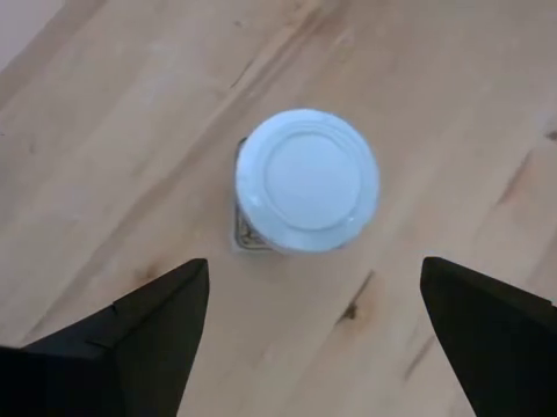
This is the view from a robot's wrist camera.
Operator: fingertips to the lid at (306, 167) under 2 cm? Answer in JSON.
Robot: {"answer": false}
